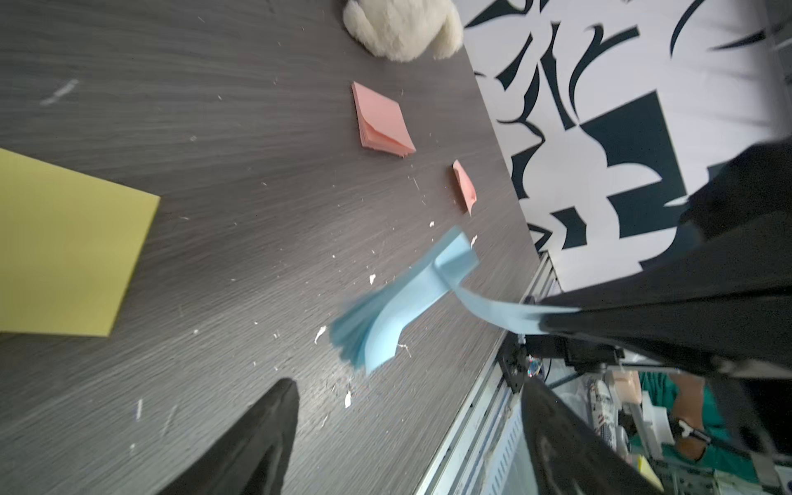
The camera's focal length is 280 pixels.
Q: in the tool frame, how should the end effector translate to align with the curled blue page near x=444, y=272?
Right by 1.8 centimetres / up by 2.2 centimetres.
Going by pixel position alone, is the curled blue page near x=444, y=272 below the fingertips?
No.
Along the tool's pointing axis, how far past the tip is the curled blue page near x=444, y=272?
Approx. 3.8 centimetres.
